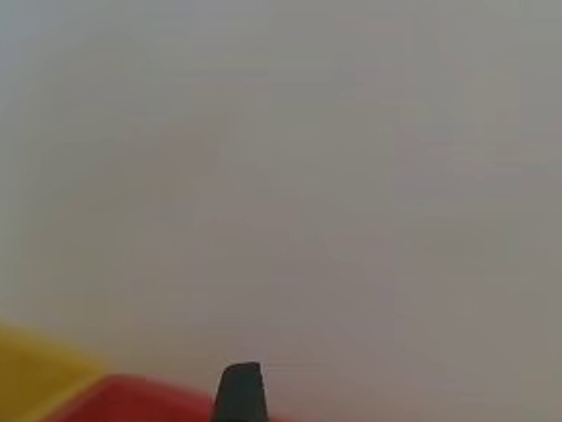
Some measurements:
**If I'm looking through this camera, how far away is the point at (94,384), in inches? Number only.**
18.9

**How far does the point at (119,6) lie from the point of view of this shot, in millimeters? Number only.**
476

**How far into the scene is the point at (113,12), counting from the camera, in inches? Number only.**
18.9

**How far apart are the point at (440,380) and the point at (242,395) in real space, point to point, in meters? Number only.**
0.301

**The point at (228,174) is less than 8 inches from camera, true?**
no

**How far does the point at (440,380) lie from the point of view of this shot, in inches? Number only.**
17.4

